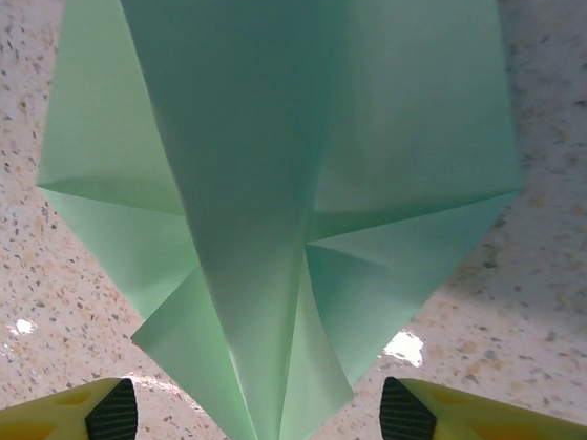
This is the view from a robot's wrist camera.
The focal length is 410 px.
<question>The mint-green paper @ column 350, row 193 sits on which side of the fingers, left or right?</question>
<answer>right</answer>
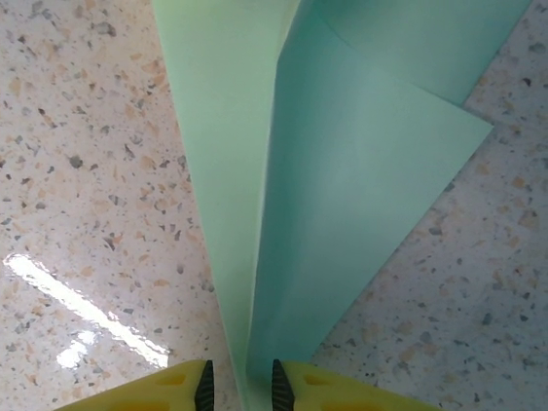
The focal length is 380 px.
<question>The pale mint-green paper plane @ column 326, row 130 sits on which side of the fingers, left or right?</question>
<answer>right</answer>
